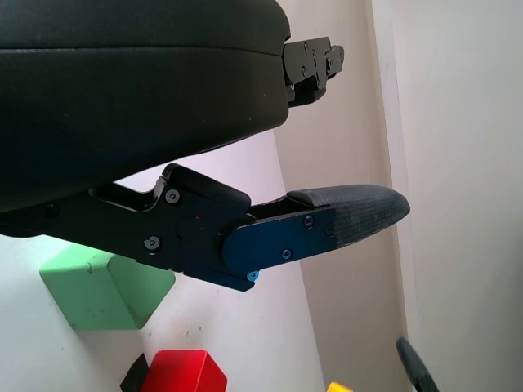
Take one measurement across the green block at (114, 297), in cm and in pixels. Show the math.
Real size ~ 6.4 cm
Edges: (41, 277), (155, 308)
Size in the image = sqrt((155 - 41)**2 + (308 - 277)**2) = 118 px
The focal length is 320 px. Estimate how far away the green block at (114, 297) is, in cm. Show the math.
Depth = focal length * real size / size in the image = 320 * 6.4 / 118 = 17.4 cm
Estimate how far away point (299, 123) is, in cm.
62.3
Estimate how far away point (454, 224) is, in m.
0.677
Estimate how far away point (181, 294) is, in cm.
30.0
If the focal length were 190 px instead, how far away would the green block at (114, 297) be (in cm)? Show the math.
Depth = focal length * real size / size in the image = 190 * 6.4 / 118 = 10.3 cm
